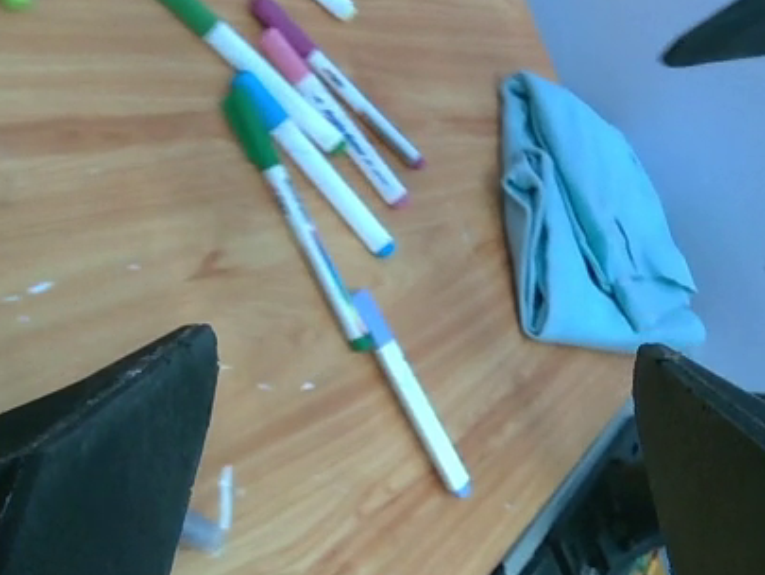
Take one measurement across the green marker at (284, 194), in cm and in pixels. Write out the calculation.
Real span ≈ 14.0 cm
Edge pixels: (230, 92), (366, 350)
Span in the image = √((366 − 230)² + (350 − 92)²) = 292 px
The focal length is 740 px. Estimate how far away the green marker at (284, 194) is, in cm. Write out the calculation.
Distance from the camera = focal length × real span ÷ span in the image = 740 × 14.0 ÷ 292 = 35.5 cm
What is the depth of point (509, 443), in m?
0.458
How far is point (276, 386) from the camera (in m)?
0.325
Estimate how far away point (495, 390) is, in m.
0.465
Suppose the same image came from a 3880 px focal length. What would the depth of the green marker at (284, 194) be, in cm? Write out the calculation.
Distance from the camera = focal length × real span ÷ span in the image = 3880 × 14.0 ÷ 292 = 186.0 cm
